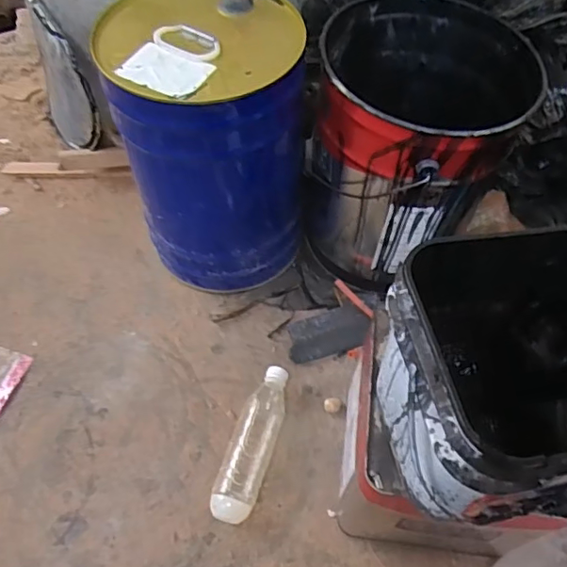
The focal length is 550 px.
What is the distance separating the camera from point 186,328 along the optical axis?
876 millimetres

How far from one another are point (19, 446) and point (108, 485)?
0.451 feet

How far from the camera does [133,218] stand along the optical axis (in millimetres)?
993

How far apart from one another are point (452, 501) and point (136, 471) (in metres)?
0.465

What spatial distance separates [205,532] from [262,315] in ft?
1.108

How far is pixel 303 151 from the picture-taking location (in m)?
0.821

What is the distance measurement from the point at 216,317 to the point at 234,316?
1.13 inches

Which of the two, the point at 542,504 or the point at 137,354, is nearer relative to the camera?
the point at 542,504

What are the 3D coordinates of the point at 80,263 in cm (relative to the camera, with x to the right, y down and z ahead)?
(-33.6, -3.3, 92.8)

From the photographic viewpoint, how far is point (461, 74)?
2.774ft

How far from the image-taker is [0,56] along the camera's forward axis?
52.49 inches

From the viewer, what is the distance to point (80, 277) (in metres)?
0.912

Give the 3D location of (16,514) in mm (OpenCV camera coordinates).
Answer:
(-344, 300, 714)

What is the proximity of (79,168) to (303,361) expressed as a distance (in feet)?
1.760

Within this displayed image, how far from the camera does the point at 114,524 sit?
71.8cm

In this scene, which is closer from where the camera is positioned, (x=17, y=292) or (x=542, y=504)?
(x=542, y=504)

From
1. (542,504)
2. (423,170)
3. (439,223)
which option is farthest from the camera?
(439,223)

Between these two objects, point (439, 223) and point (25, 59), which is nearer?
point (439, 223)

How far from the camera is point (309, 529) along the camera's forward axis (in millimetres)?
718

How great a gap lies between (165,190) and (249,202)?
121 mm

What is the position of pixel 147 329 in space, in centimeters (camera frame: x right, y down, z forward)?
(-21.4, 7.3, 87.5)

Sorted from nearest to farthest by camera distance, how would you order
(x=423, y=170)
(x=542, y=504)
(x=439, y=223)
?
(x=542, y=504) → (x=423, y=170) → (x=439, y=223)

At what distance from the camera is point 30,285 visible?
0.901 m
